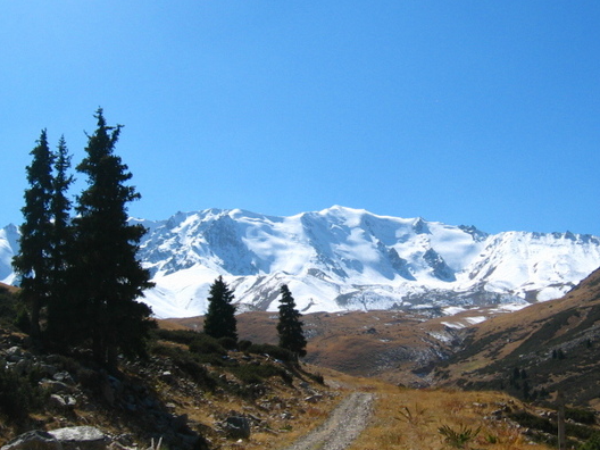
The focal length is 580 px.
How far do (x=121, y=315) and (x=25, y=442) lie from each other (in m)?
9.63

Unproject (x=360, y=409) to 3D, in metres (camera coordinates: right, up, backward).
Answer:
(3.73, -11.22, -35.07)

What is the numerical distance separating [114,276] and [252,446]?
30.6 feet

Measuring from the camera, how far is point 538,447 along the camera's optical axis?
64.8 feet

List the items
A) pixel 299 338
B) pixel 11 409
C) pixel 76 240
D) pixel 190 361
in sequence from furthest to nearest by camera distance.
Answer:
pixel 299 338, pixel 190 361, pixel 76 240, pixel 11 409

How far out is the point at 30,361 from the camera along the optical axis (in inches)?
842

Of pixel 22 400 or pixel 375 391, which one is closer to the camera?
pixel 22 400

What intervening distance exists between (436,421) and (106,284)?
16.2 metres

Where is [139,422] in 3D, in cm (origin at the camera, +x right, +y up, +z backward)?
(-559, -694, -2106)

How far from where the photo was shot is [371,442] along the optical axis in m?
22.6

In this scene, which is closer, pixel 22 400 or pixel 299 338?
pixel 22 400

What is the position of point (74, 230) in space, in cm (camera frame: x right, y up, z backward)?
(-980, -24, -2661)

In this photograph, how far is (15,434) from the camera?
1618 centimetres

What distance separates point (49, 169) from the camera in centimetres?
3507

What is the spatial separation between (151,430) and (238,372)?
15.5 m

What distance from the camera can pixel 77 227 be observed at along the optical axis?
26.1m

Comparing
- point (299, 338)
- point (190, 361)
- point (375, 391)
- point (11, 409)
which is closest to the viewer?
point (11, 409)

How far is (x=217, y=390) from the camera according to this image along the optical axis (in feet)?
100

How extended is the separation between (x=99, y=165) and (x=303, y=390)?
21645mm

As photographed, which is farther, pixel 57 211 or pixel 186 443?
pixel 57 211

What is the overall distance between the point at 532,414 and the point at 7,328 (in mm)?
26780

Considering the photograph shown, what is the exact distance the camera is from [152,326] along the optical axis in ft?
87.3

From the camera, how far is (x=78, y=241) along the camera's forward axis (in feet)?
85.1
